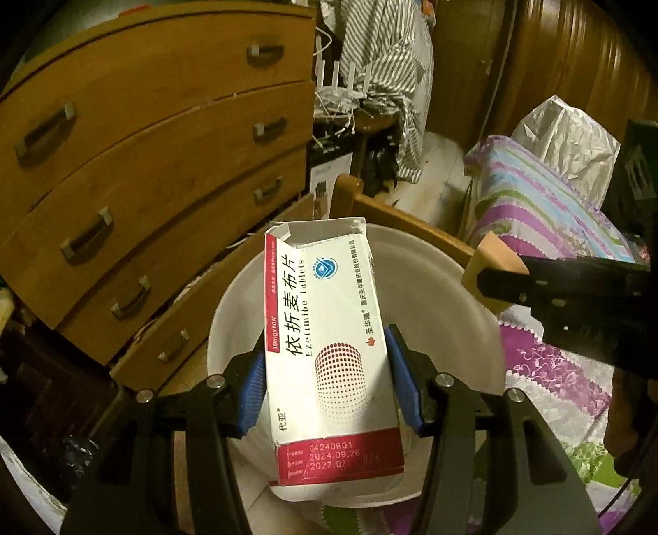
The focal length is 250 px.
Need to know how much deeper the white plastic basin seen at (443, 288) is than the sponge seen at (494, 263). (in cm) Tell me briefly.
Looks like 11.2 centimetres.

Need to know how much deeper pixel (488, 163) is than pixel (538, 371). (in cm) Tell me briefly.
Looks like 43.7 centimetres.

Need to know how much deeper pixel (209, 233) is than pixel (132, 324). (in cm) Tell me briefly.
Looks like 11.4 centimetres.

